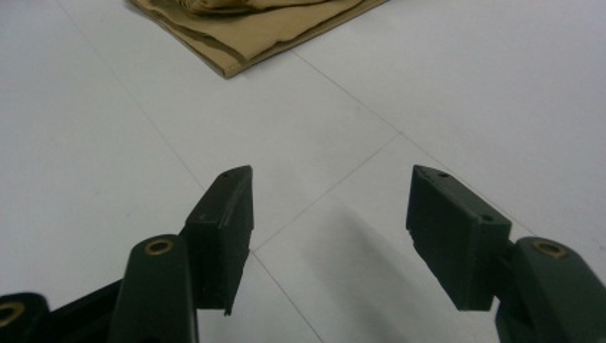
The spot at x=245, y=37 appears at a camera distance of 19.0 cm.
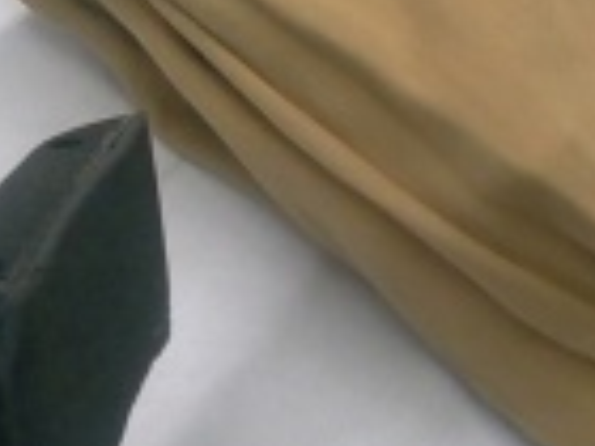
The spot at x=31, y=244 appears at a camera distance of 8.2 cm.
